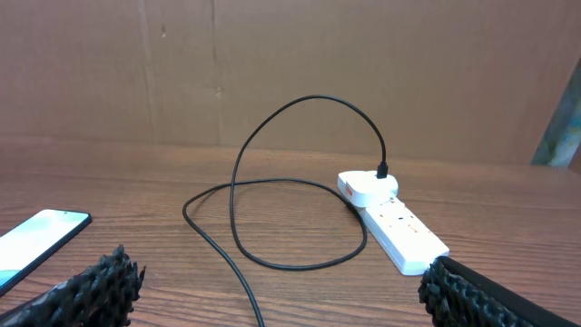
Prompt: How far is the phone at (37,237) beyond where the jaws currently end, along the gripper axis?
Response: Around 0.209 meters forward.

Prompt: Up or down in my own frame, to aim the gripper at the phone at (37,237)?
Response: Go down.

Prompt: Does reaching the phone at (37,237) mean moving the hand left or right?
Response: Going by the photo, left.

